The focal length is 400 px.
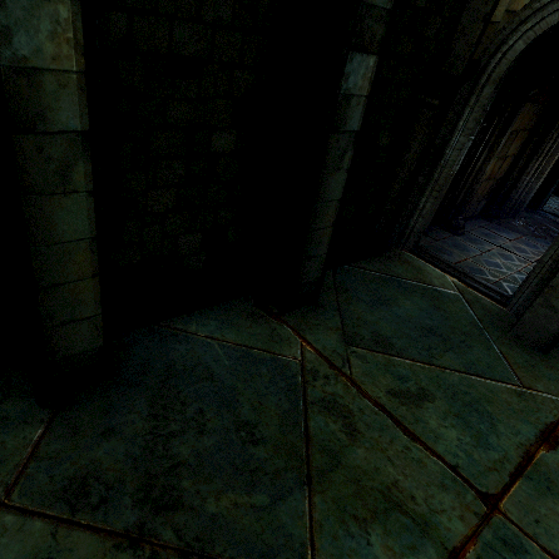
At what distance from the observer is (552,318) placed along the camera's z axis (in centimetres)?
632

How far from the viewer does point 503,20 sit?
6591 millimetres

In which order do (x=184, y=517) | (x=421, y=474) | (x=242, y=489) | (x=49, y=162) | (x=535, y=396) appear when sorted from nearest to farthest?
(x=49, y=162), (x=184, y=517), (x=242, y=489), (x=421, y=474), (x=535, y=396)

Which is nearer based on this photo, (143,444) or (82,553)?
(82,553)

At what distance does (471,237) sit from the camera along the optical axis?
10684mm

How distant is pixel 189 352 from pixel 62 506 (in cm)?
205

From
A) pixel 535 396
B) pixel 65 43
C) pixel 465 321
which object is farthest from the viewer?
pixel 465 321

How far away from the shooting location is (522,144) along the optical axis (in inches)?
447

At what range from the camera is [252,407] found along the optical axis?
409 centimetres

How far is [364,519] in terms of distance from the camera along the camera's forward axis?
3410mm

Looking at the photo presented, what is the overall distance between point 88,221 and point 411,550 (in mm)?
3767

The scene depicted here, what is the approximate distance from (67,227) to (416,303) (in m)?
5.49

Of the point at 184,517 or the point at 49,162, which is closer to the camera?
the point at 49,162

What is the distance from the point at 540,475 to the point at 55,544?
4.67 m

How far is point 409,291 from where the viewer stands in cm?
711

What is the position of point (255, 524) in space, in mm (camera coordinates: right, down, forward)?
(-209, 1996, 3097)

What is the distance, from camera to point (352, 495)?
3.57 metres

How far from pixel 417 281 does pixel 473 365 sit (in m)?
2.09

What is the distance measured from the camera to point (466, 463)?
168 inches

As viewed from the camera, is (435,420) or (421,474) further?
(435,420)

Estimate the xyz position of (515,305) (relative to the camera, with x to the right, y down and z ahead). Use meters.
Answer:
(3.86, 0.48, 7.22)

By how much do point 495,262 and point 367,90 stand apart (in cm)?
641

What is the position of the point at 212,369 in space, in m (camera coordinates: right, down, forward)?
(-0.78, 1.03, 4.39)
